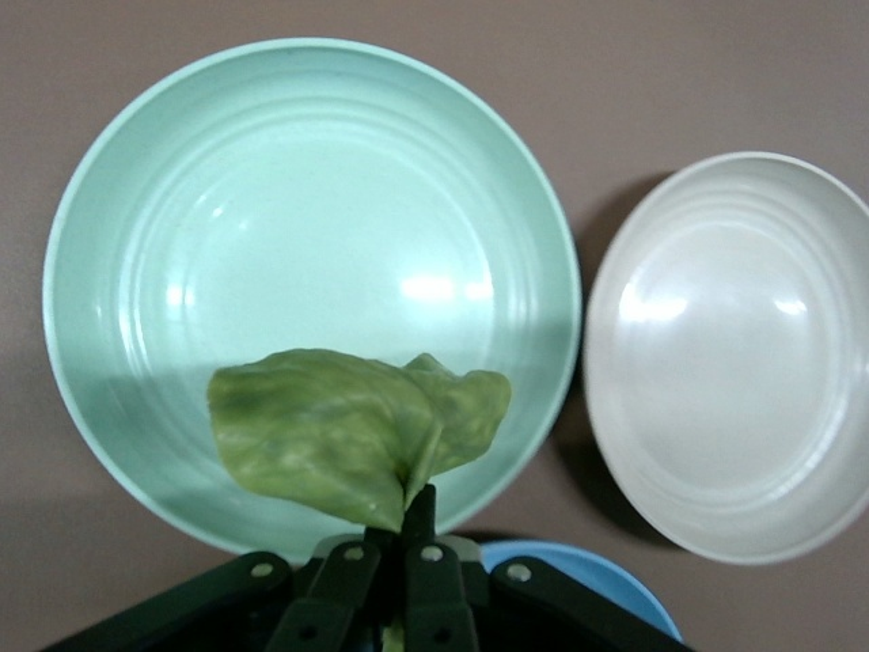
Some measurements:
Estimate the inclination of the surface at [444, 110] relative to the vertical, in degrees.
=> 55 deg.
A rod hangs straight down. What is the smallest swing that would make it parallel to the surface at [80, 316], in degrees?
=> 33 deg.
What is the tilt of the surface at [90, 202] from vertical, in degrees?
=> 32 deg.
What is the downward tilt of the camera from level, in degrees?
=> 74 deg.
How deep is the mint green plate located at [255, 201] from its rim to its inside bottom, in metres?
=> 0.02 metres.
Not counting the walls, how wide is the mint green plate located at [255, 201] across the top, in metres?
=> 0.19 metres.
